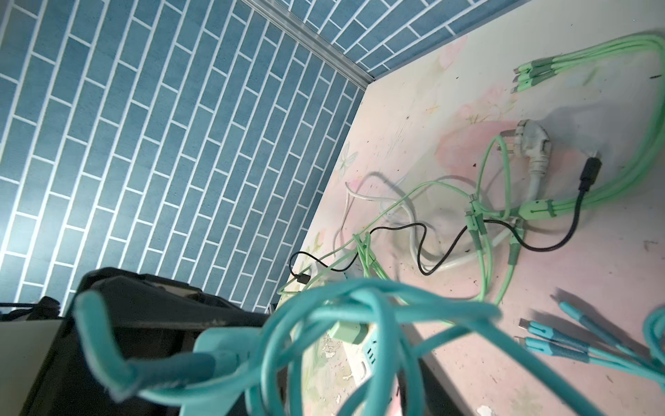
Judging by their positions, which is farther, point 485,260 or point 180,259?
point 180,259

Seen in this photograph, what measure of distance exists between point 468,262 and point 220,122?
25.22 inches

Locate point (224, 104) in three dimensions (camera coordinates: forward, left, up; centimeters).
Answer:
(60.8, 29.6, 27.4)

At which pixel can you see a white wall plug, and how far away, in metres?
(532, 142), 0.209 metres

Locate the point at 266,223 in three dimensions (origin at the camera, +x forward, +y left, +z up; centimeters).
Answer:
(71.8, 22.0, -1.7)

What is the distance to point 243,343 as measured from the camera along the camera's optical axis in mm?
87

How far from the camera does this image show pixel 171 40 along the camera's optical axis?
21.39 inches

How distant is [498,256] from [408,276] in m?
0.112

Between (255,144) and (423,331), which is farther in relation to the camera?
(255,144)

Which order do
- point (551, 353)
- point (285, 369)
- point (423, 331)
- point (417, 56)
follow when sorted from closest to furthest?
point (285, 369) < point (551, 353) < point (423, 331) < point (417, 56)

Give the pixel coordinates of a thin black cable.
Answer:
[590, 172]

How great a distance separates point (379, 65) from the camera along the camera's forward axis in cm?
62.8

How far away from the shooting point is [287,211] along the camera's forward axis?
0.734 m

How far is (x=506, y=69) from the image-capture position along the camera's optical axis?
0.285 meters

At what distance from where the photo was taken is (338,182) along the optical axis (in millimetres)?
622

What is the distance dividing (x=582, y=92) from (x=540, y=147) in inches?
2.45

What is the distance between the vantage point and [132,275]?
0.132m

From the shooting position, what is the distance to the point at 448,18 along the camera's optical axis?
407mm

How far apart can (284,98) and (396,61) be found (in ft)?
1.020
